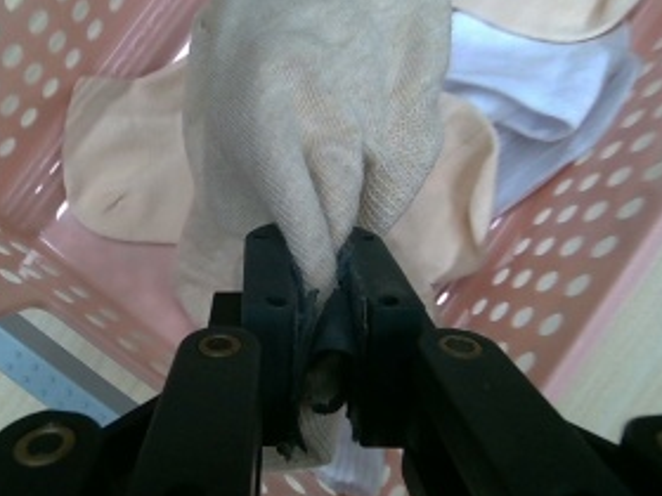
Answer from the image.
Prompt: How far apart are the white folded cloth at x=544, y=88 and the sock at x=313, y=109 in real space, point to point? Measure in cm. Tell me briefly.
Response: From the white folded cloth at x=544, y=88 to the sock at x=313, y=109 it is 14.1 cm.

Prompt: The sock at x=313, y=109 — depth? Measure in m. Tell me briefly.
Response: The estimated depth of the sock at x=313, y=109 from the camera is 0.098 m.

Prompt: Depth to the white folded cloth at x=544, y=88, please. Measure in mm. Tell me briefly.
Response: The white folded cloth at x=544, y=88 appears at a camera distance of 206 mm.

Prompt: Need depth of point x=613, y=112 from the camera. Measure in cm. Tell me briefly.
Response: Point x=613, y=112 lies at roughly 22.1 cm from the camera.

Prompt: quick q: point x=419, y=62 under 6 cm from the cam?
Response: No.

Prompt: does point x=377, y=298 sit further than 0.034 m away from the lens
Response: Yes.

